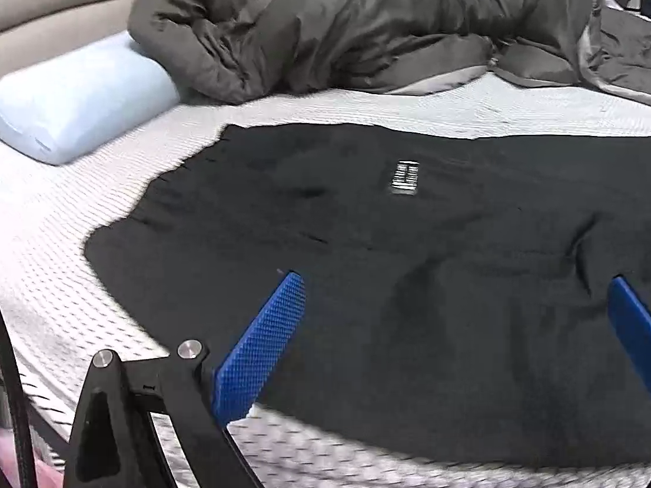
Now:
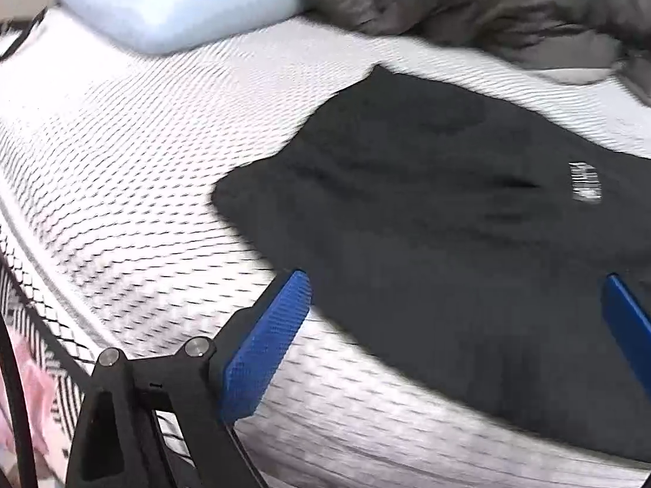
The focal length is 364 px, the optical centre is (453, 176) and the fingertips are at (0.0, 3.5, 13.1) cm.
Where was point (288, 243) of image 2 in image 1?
[127, 284]
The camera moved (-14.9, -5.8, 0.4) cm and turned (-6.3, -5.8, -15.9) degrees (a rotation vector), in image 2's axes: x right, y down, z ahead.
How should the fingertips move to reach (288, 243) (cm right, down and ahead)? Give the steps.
Same point in image 1: (127, 284)
Lens distortion: too large to triangulate
Depth ~ 20.5 cm
Right of the camera ~ -10.2 cm
Down from the camera ~ 4.1 cm
From the fingertips = (right, down, depth) - fingertips = (-10.2, 4.1, 20.5) - (0.0, 3.5, 13.1) = (-10.2, 0.6, 7.4) cm
Between the fingers? no
